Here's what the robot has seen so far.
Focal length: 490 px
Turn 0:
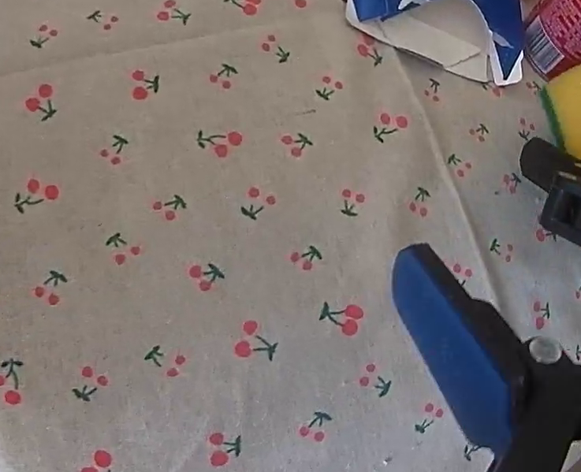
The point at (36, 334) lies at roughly 15.9 centimetres from the camera.
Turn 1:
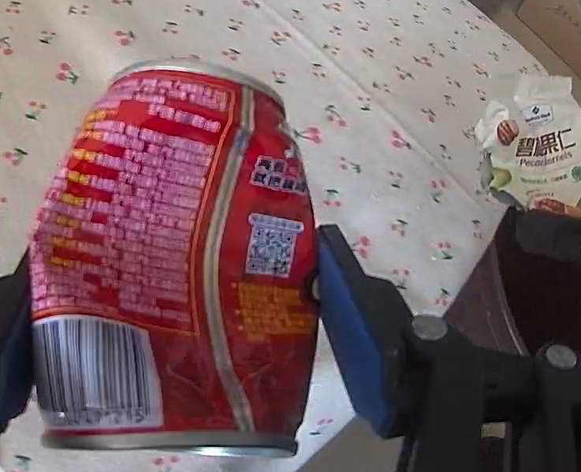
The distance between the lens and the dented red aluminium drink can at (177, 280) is 9.0 centimetres.
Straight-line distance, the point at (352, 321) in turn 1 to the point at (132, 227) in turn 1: 4.6 centimetres.
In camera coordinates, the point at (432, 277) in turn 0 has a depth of 10.1 centimetres.
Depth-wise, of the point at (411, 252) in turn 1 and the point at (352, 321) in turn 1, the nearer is the point at (352, 321) in turn 1.
